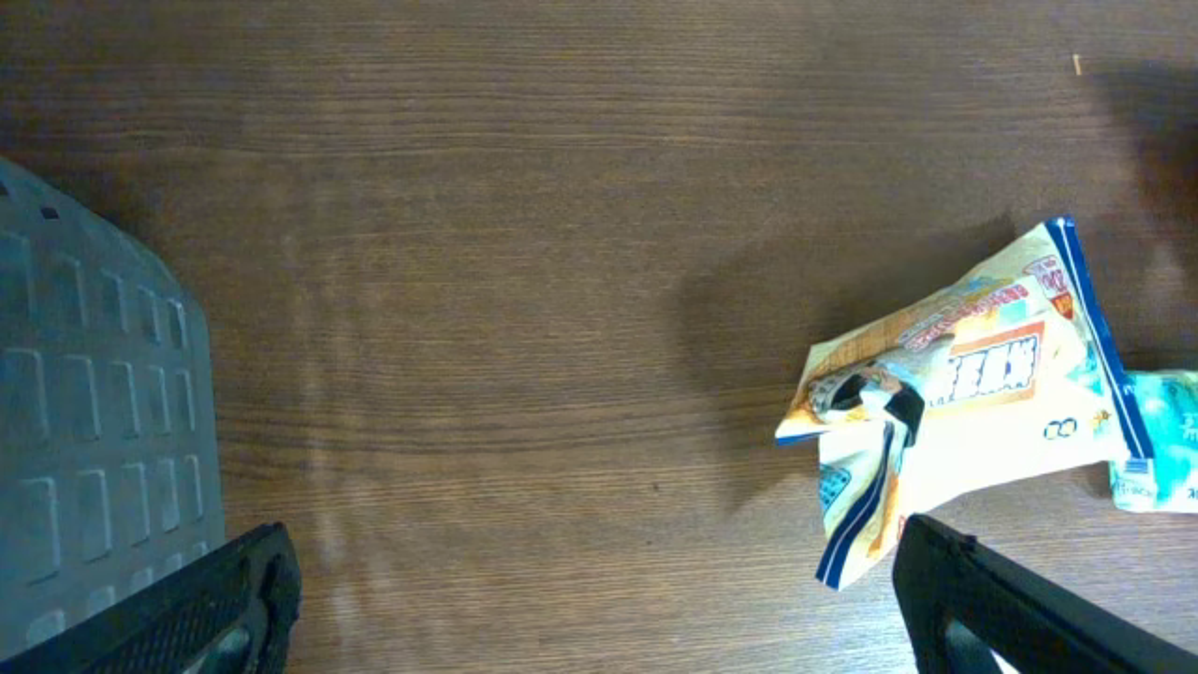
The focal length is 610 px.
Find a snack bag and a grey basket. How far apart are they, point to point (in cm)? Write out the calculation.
Snack bag: at (970, 399), depth ~ 29.9 cm
Grey basket: at (109, 476), depth ~ 21.3 cm
Gap across the image ~ 35.8 cm
Depth gap = 29.9 - 21.3 = 8.6 cm
Total distance = sqrt(gap across the image**2 + depth gap**2) = sqrt(35.8**2 + 8.6**2) = 36.8 cm
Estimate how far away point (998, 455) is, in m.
0.311
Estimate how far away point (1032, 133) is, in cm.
36.7
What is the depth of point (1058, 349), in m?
0.301
